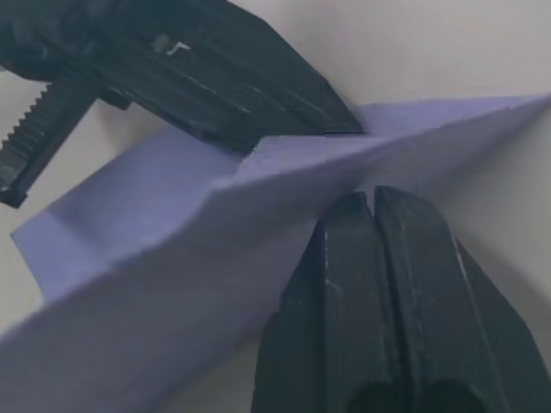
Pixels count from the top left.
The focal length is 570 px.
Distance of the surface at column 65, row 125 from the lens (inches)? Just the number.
6.1
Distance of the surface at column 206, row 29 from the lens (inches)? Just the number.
5.7
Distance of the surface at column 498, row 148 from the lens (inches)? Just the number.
5.1
